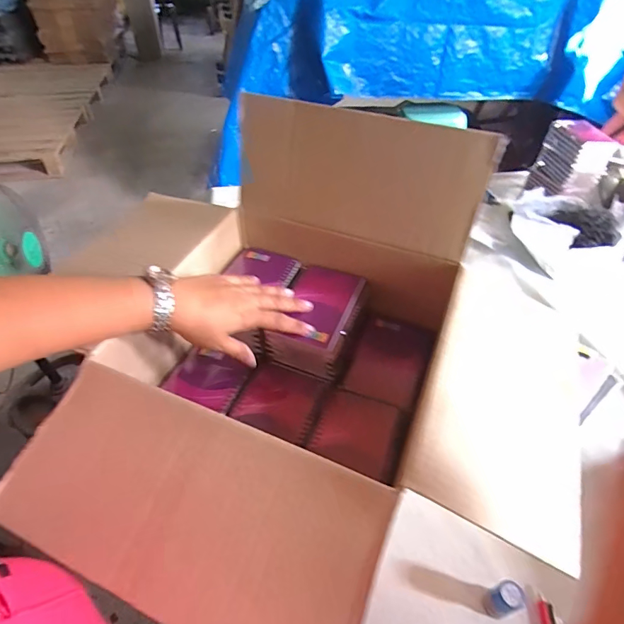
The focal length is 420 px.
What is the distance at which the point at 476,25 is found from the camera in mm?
1864

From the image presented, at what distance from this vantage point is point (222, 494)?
31.7 cm

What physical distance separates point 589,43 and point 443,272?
208.9 cm

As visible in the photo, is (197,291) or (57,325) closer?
(57,325)

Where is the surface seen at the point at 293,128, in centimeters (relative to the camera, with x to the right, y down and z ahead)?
(-2.1, -21.7, 49.2)

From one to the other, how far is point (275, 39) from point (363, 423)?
6.196 feet

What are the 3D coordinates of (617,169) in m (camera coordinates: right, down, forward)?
(0.798, -0.372, 1.084)

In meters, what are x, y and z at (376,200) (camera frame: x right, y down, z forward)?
(0.076, -0.133, 0.496)

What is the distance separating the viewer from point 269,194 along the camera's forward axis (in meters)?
0.541

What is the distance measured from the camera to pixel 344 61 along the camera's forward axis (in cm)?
188.9

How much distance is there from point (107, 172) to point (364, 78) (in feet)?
5.408

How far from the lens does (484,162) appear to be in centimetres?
41.9

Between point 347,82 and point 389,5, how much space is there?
1.084ft

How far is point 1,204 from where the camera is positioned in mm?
1116

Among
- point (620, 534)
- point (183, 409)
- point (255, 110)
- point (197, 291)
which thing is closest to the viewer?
point (620, 534)

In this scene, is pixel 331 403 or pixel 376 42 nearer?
pixel 331 403

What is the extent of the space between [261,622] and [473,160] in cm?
43.7

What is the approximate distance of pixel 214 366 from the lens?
534 mm

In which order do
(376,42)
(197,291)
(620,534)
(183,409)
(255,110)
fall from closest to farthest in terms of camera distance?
(620,534)
(183,409)
(197,291)
(255,110)
(376,42)

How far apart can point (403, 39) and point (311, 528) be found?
2.151 meters

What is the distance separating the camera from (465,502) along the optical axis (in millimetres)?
307

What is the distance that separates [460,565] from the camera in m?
0.526

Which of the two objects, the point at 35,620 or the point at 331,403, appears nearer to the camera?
the point at 35,620
